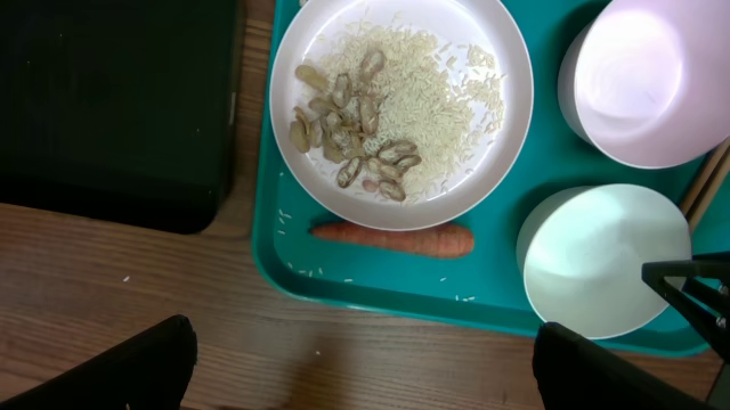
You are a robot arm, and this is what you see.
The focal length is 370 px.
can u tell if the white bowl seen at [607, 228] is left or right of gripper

right

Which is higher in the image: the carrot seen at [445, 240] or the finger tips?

the carrot seen at [445, 240]

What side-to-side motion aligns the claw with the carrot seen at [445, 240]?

right by 6.1 cm

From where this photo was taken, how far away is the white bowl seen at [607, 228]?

~30.3 cm

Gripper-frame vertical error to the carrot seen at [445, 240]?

down by 7.6 cm

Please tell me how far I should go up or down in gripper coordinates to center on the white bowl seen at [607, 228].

down by 7.8 cm

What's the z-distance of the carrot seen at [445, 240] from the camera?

~28.3 cm

